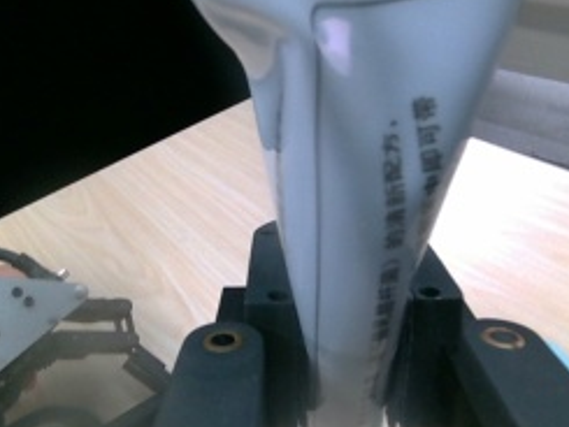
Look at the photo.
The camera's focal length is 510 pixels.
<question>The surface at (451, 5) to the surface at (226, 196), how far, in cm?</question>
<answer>Roughly 47.5cm</answer>
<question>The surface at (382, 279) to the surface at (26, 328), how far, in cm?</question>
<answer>Roughly 23.6cm</answer>
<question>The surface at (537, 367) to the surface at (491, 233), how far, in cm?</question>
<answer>Roughly 37.2cm</answer>
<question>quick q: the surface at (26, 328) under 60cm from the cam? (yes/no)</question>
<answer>Yes</answer>
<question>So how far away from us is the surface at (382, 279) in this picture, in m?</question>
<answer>Roughly 0.065m</answer>
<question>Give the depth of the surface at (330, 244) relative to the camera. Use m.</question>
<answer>Roughly 0.062m</answer>
